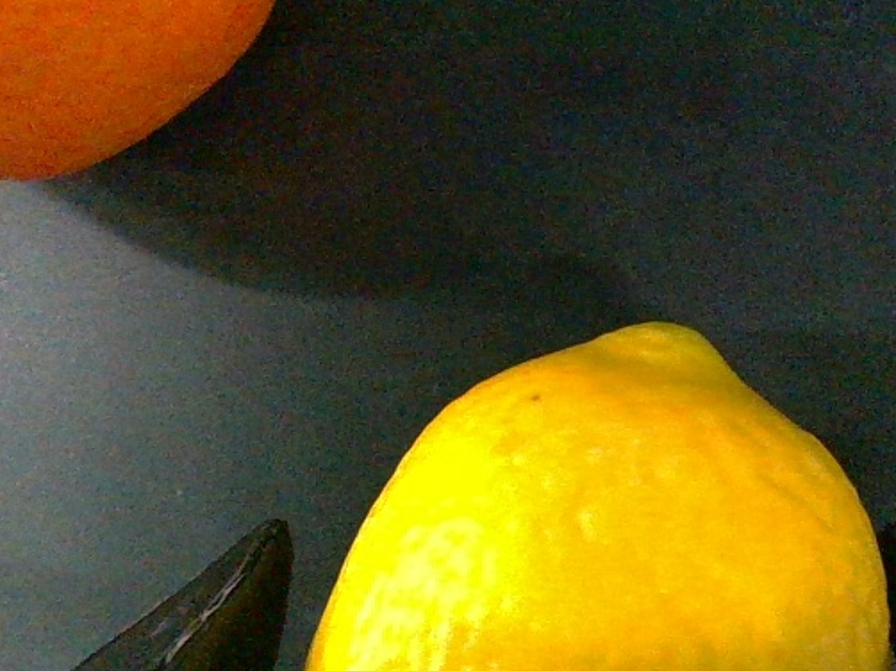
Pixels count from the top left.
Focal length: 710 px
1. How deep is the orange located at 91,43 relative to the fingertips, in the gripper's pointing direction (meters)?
0.013 meters
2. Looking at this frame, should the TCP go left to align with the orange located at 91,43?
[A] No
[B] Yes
B
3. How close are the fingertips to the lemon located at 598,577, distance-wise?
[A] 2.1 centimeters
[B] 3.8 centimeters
B
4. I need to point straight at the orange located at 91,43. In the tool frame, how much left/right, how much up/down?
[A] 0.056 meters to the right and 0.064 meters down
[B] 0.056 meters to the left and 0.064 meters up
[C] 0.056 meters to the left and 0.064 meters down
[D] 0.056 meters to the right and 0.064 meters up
B
